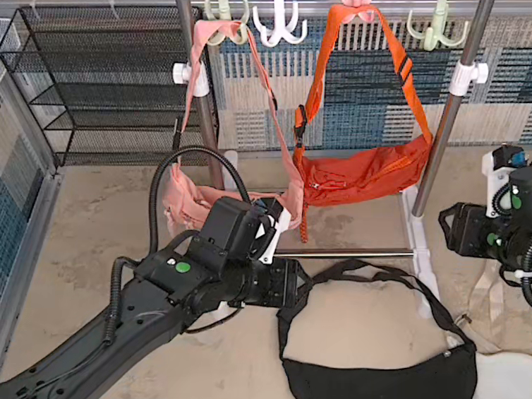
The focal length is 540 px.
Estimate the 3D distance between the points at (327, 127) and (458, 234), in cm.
58.0
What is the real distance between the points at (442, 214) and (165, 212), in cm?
44.1
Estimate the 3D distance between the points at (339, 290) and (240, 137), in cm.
44.3
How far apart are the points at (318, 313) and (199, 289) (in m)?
0.449
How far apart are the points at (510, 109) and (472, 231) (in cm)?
61.9
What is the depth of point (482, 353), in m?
0.897
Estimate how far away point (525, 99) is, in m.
1.165
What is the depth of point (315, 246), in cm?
107.2
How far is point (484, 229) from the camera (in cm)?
67.7
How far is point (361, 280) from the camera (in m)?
1.006
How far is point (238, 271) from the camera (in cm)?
65.5
